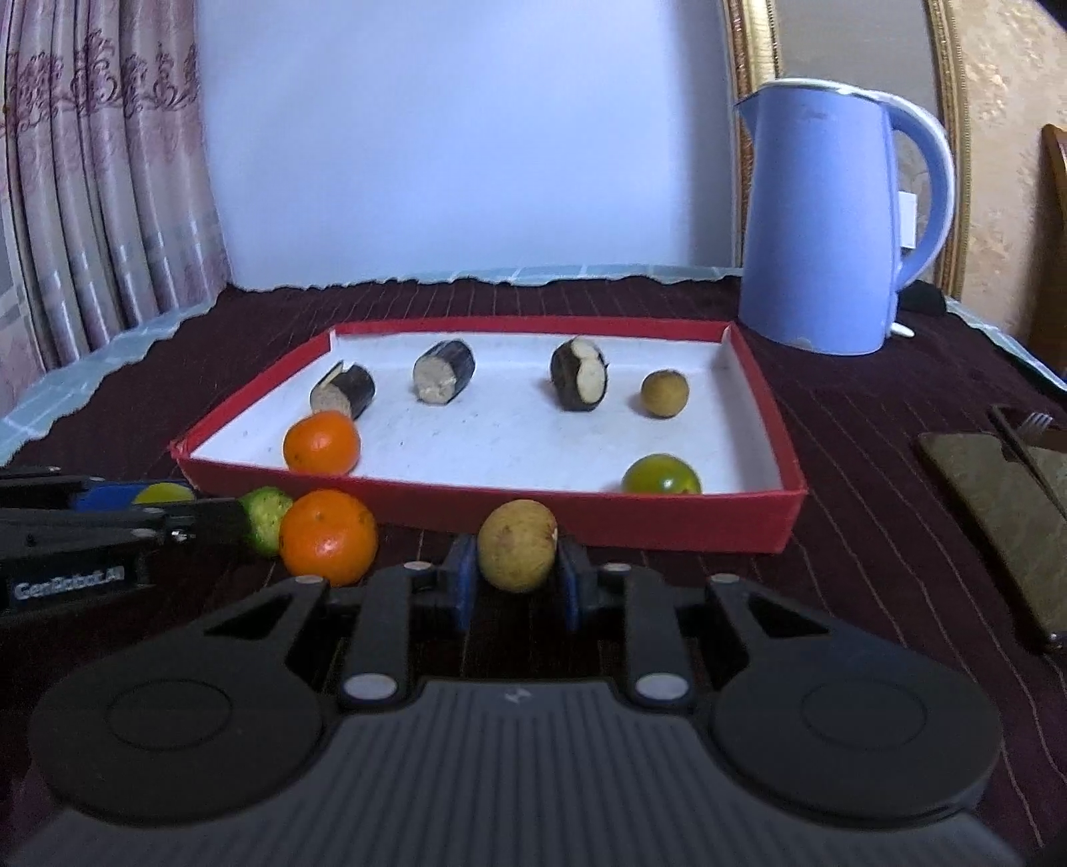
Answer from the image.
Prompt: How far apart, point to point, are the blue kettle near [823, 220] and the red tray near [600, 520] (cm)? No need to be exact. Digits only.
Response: 32

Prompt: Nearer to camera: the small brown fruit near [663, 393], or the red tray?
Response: red tray

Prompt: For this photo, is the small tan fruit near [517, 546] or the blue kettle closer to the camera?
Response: small tan fruit

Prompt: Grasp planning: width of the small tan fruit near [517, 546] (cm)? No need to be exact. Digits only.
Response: 2

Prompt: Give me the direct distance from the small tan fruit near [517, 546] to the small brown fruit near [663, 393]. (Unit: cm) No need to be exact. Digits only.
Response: 17

